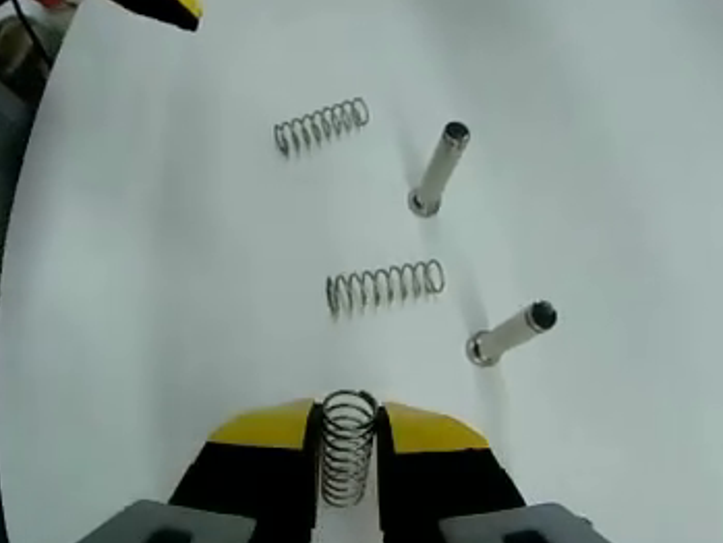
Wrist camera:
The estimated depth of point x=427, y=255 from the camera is 22 centimeters.
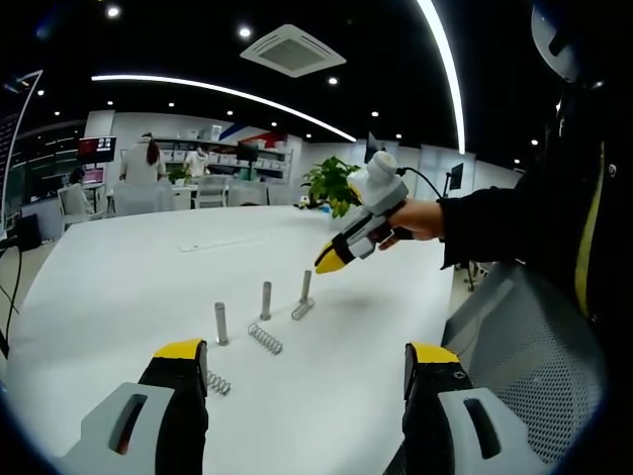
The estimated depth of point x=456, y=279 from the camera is 296 centimeters.
